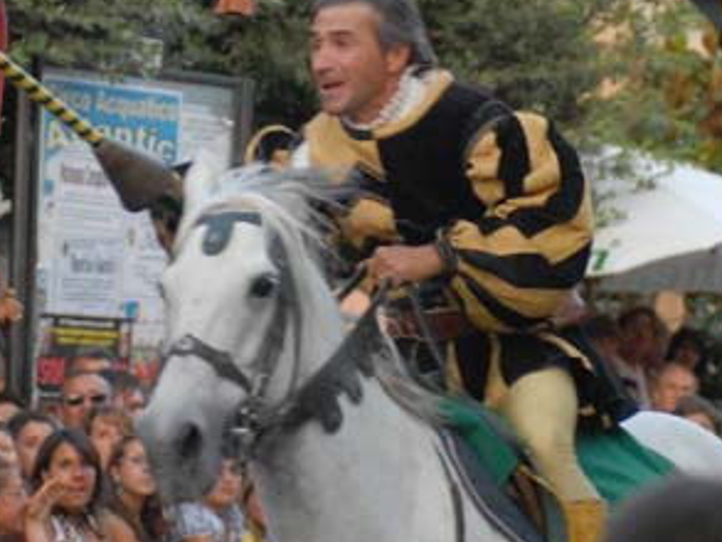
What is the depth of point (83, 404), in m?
14.20
